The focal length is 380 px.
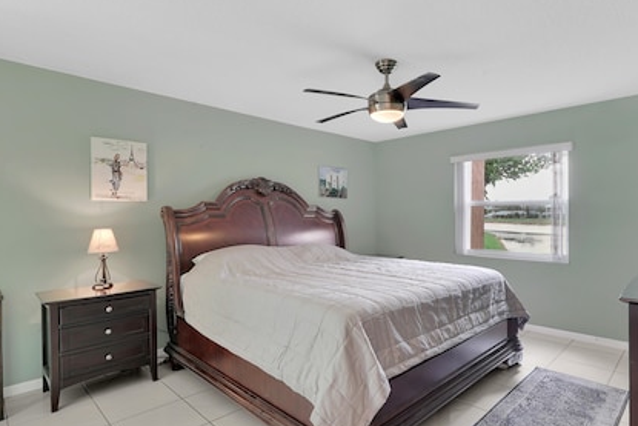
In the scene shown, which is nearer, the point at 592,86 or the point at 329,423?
the point at 329,423

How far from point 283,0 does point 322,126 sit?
2.82m

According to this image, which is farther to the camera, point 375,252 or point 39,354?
point 375,252

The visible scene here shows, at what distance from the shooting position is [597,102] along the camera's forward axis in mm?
3493

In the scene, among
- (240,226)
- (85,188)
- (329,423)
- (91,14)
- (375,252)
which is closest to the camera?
(329,423)

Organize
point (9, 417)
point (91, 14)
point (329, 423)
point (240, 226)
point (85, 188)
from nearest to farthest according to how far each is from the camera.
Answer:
point (329, 423) < point (91, 14) < point (9, 417) < point (85, 188) < point (240, 226)

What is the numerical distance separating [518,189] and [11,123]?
471 cm

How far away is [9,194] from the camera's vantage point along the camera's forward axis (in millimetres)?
3074

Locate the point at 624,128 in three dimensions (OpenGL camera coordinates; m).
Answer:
(2.92, 0.80, -3.33)

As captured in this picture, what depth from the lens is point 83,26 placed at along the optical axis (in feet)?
8.05

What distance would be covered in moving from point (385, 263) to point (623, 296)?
244 centimetres

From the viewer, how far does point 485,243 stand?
456 centimetres

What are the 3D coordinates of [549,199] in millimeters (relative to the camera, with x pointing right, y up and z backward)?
(2523, 150, -3907)

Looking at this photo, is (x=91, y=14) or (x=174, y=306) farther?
(x=174, y=306)

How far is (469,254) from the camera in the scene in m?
4.57

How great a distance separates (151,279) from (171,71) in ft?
6.06

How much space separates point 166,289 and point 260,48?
2354mm

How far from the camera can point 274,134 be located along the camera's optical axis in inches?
180

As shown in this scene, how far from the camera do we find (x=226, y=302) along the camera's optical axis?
2836 millimetres

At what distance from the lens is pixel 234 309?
8.97ft

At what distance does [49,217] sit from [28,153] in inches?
19.9

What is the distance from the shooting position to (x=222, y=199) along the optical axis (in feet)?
13.2

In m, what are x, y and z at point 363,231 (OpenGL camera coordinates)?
(0.69, -0.27, -5.61)
